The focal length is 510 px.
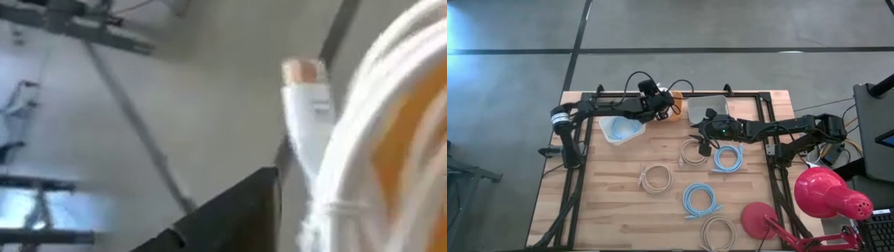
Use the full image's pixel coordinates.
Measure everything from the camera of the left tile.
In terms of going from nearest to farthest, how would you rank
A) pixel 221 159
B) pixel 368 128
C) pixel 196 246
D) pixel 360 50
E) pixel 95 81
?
1. pixel 196 246
2. pixel 368 128
3. pixel 360 50
4. pixel 221 159
5. pixel 95 81

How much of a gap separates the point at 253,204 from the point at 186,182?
2.507 m

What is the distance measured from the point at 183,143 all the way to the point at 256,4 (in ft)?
2.686

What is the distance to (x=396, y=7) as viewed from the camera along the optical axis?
62.46 inches

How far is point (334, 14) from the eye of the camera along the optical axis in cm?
184.3

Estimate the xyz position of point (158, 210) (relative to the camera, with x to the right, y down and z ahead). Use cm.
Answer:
(-32.7, 44.1, 276.0)

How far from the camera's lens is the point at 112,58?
375.7cm

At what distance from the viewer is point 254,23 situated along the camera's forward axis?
2.293 m

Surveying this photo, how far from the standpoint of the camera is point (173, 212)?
103.25 inches

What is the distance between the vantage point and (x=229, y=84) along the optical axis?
2389 mm

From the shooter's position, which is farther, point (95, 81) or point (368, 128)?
point (95, 81)

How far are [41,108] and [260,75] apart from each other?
11.244 ft

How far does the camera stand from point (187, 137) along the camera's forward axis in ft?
8.663

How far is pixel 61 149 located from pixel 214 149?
228.9 cm

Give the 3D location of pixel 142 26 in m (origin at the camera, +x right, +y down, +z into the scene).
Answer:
(-0.503, -0.645, 3.330)

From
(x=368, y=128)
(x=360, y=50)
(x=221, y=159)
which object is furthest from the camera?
(x=221, y=159)

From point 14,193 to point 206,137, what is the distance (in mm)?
2087

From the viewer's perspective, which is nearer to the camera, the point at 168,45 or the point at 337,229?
the point at 337,229

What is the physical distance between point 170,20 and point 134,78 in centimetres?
50.8

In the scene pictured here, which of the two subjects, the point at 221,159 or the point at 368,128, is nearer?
the point at 368,128

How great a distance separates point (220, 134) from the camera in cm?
238.5

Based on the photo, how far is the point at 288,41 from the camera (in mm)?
2054

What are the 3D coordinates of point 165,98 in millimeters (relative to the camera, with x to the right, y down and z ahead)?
(-310, -156, 2929)
